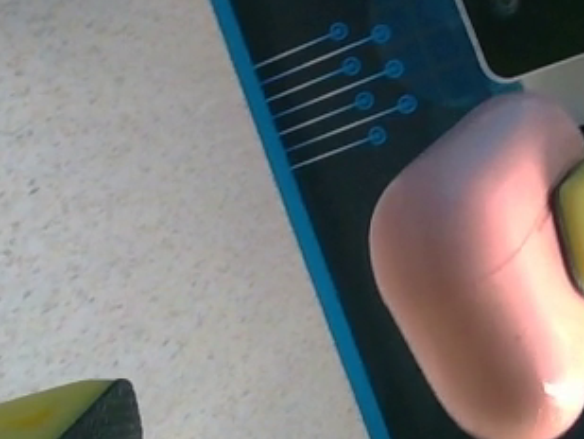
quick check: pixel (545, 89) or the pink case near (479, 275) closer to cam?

The pink case near (479, 275)

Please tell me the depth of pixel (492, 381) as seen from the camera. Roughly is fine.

10 cm

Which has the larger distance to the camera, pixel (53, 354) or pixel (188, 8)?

Pixel (188, 8)

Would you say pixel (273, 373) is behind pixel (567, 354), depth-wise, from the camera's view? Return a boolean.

True

